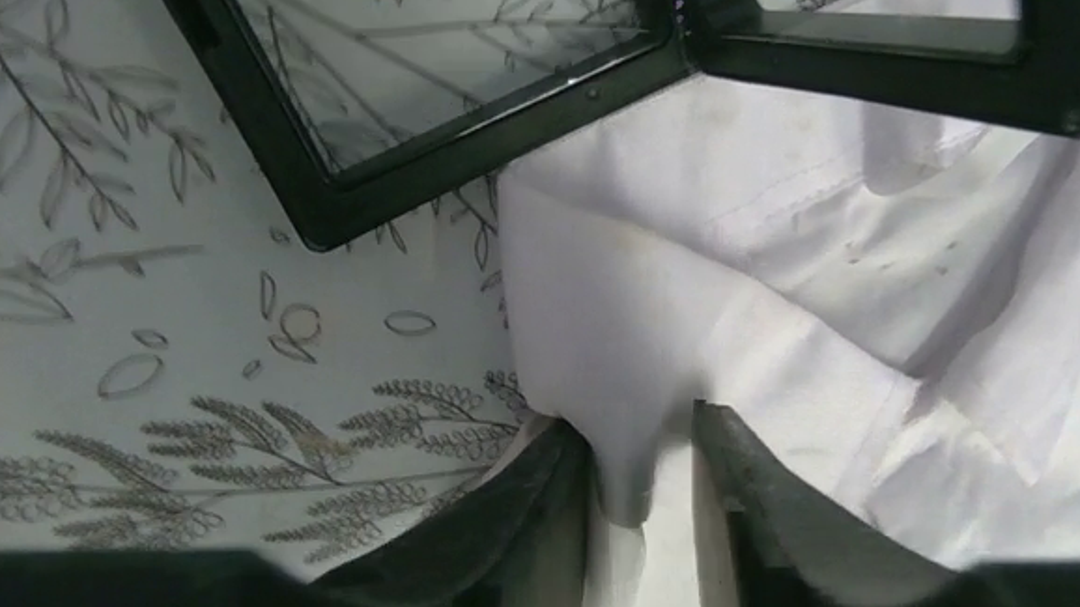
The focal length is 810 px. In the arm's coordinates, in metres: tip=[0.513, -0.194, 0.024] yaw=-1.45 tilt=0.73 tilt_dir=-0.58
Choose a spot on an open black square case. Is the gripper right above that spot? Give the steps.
Open black square case: pixel (901, 66)
Spot straight below the gripper: (638, 421)
Error right in the image ≈ 0.001 m
Error up in the image ≈ 0.064 m
Image right, in the arm's axes = (cos(yaw), sin(yaw)) = (cos(-1.45), sin(-1.45)) = (0.121, -0.993)
Image up, in the arm's axes = (-sin(yaw), cos(yaw)) = (0.993, 0.121)
Move = error right × image right + error up × image up = 0.001 × (0.121, -0.993) + 0.064 × (0.993, 0.121) = (0.064, 0.007) m
Target = tip + move = (0.513, -0.194) + (0.064, 0.007) = (0.577, -0.187) m
Length of the move = √(0.064² + 0.007²) = 0.064 m
Lined up (within 0.02 m)? 0.064 ≥ 0.02, so no
